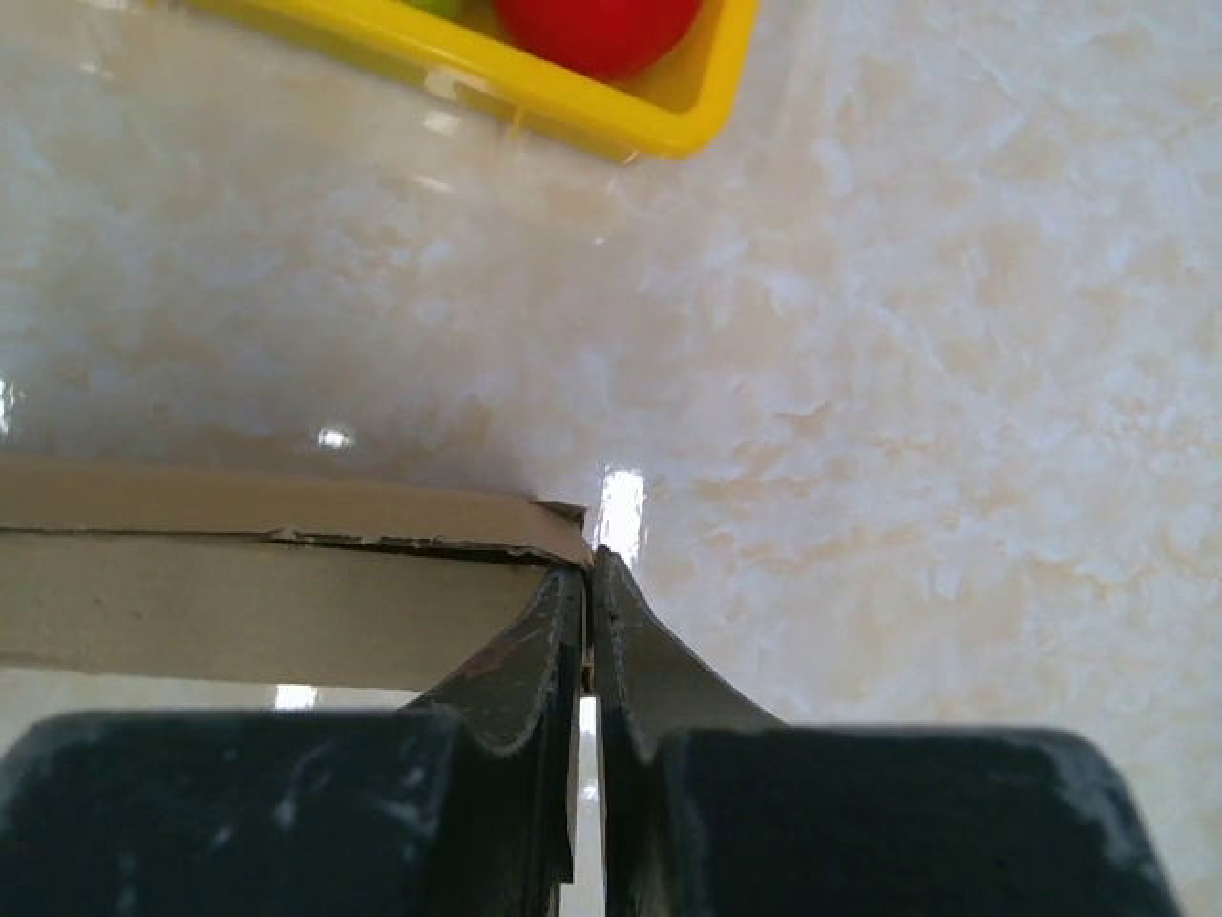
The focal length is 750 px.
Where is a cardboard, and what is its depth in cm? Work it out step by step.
Location: (138, 572)
Opposite edges: (282, 681), (297, 477)
Apparent span = sqrt((297 - 282)**2 + (681 - 477)**2) = 205 px
True span ~ 4.0 cm
Distance = focal length * true span / apparent span = 750 * 4.0 / 205 = 14.6 cm
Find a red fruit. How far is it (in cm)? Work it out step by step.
Location: (604, 39)
Opposite edges: (516, 40), (680, 40)
Apparent span = 680 - 516 = 164 px
True span ~ 5.6 cm
Distance = focal length * true span / apparent span = 750 * 5.6 / 164 = 25.6 cm
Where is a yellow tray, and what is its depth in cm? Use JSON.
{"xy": [673, 109], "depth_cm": 24.5}
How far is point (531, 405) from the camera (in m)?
0.29
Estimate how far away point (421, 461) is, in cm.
28.2
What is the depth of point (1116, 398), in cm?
35.4
